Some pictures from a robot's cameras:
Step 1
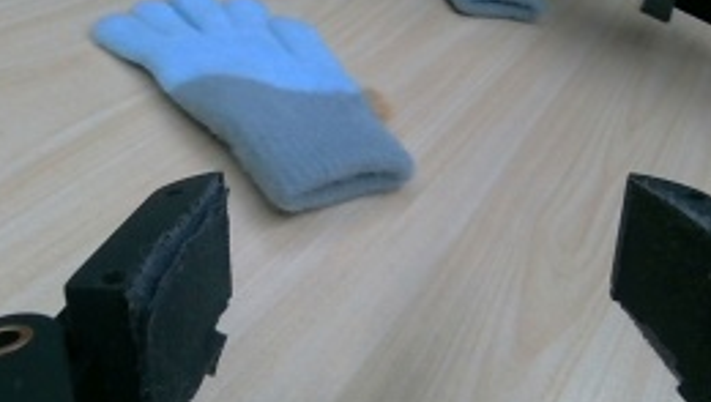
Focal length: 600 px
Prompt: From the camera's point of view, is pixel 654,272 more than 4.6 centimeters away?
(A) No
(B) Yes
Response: (B)

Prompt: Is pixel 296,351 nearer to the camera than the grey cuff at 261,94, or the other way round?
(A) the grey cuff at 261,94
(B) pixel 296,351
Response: (B)

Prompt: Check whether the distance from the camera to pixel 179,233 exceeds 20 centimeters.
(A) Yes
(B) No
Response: (B)

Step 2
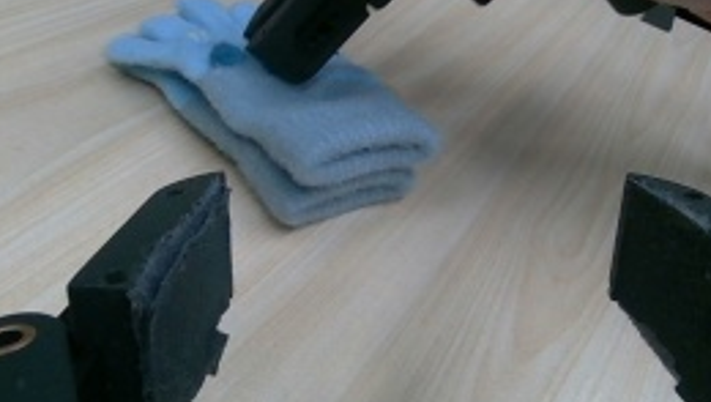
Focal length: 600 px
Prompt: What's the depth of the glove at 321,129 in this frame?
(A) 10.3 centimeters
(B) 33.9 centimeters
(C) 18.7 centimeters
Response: (C)

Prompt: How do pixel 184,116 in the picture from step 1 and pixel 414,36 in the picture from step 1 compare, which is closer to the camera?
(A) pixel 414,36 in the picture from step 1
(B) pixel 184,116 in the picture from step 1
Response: (B)

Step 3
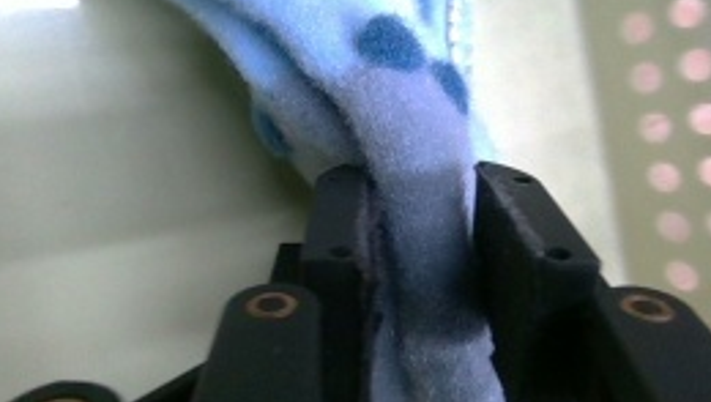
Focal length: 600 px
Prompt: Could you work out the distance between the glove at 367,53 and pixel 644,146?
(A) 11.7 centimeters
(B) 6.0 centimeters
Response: (A)

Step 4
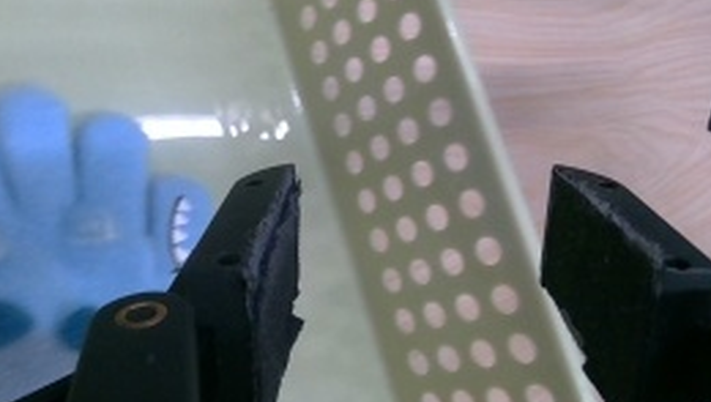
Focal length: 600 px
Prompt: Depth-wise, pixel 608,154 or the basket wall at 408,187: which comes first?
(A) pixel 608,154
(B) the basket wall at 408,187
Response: (B)

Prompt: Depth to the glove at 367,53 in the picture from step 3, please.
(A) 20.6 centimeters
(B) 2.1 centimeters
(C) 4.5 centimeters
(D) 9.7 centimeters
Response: (D)

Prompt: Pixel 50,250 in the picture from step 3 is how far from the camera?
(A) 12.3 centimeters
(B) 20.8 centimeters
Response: (A)

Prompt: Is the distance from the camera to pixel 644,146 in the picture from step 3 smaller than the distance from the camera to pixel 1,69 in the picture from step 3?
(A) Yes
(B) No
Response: (B)

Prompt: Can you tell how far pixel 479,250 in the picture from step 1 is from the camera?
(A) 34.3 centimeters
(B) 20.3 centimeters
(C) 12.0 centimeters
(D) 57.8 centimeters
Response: (B)

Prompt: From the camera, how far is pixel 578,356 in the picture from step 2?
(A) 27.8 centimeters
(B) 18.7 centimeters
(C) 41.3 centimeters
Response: (B)

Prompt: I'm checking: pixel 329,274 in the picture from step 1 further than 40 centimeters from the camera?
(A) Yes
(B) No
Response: (B)

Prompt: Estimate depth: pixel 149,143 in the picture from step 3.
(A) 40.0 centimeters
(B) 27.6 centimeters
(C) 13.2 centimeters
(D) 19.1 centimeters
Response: (C)

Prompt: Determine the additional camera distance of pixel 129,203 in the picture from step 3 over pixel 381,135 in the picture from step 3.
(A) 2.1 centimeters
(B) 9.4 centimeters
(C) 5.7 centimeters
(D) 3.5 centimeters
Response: (D)

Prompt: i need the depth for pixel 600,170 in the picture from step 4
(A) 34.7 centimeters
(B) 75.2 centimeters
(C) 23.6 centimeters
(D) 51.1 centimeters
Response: (A)

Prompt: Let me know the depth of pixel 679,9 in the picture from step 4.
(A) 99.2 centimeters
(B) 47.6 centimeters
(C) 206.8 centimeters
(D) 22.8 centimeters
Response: (B)

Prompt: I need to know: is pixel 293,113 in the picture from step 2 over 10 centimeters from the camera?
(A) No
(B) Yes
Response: (B)

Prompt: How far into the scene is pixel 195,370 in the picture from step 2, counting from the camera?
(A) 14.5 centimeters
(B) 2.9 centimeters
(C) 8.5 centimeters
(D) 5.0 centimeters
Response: (C)

